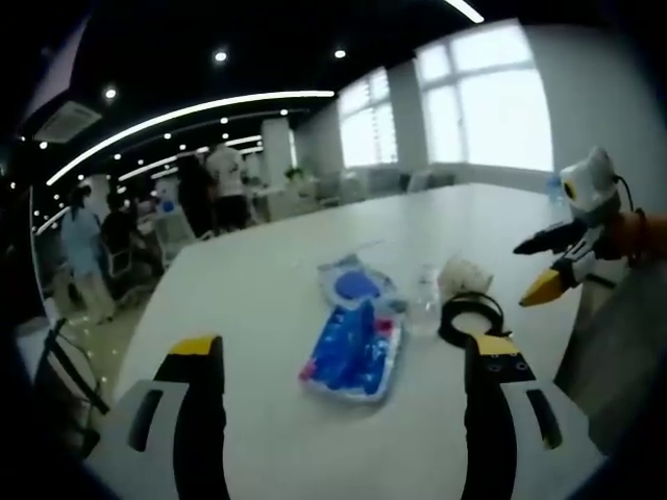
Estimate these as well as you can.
(1) What's the distance from my viewpoint to the spot at pixel (405, 202)? Use cm. Roughly is fine.
Solution: 117 cm
(2) I'm trying to tell which is farther from the camera, the spot at pixel (322, 120) or the spot at pixel (352, 313).
Solution: the spot at pixel (322, 120)
(3) what depth is the spot at pixel (210, 248) at
Use cm. Roughly is fine.
Solution: 82 cm
(4) How far are the spot at pixel (399, 105) and the spot at pixel (290, 382) from each other? Use cm. Roughly is fine.
Solution: 354 cm
